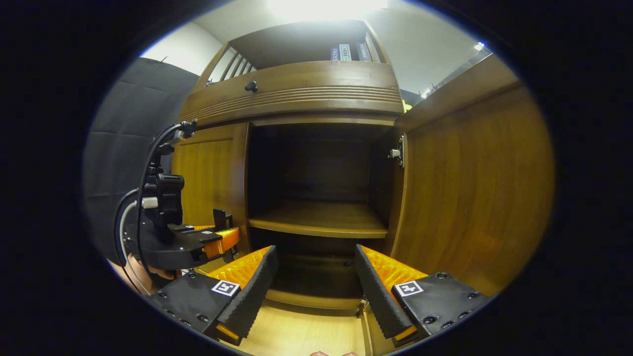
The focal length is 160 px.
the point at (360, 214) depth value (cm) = 38
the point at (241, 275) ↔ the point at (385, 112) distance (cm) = 30
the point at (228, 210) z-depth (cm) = 26
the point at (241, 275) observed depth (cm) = 8
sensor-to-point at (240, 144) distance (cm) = 25
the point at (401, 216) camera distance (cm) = 21
